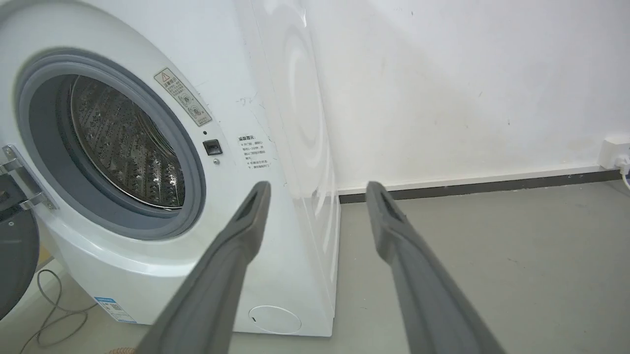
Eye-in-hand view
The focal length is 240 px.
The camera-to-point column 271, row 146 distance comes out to 30.6 centimetres.
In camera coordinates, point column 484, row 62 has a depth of 65.8 centimetres.
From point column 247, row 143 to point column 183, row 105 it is 10.2 centimetres.
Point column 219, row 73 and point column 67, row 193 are 43.0 centimetres apart.
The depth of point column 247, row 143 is 30.8 centimetres.
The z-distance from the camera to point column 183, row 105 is 31.7 centimetres.
